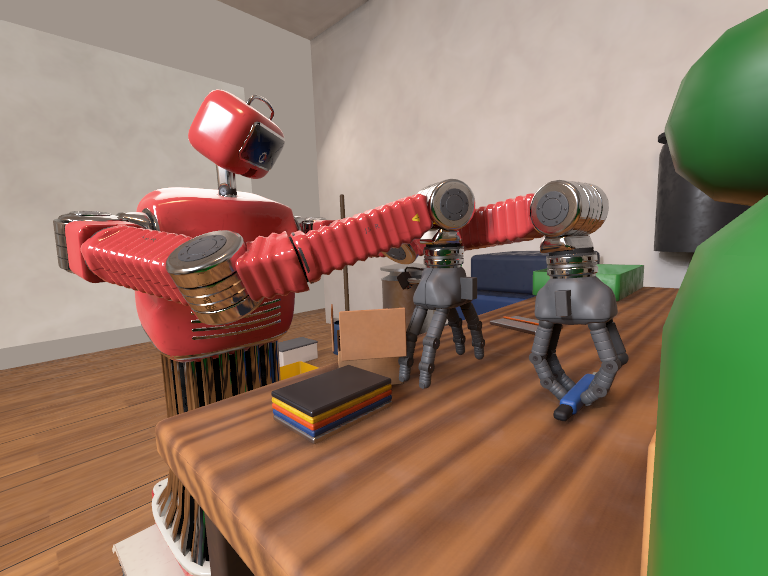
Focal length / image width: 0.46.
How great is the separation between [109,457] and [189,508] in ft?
3.815

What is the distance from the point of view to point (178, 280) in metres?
0.441

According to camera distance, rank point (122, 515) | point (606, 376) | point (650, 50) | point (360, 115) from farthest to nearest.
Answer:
point (360, 115) → point (650, 50) → point (122, 515) → point (606, 376)

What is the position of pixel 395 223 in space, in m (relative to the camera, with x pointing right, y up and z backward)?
(0.015, 0.086, -0.493)

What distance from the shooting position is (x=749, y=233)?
0.067 metres

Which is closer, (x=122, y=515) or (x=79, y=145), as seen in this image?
(x=122, y=515)

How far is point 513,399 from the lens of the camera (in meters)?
0.508

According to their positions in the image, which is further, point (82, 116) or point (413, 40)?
point (82, 116)

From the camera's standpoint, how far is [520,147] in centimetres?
248.2

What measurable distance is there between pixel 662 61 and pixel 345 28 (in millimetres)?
2713

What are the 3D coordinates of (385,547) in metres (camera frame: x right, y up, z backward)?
(0.001, -0.191, -0.271)

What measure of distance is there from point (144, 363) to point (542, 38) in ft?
12.175

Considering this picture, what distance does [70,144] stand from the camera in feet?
12.727

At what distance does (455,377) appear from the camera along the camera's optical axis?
59.6 centimetres

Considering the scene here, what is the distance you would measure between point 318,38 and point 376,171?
1.622m

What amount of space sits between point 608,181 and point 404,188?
1.573 meters

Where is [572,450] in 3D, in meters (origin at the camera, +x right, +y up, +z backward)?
(0.196, -0.169, -0.384)

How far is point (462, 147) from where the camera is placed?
278.2 centimetres

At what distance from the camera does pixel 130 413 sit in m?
2.088

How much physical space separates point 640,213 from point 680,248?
0.411 metres

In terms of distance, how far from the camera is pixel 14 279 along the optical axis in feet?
11.958

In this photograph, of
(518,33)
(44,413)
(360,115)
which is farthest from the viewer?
(360,115)

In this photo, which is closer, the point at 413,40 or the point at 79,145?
the point at 413,40
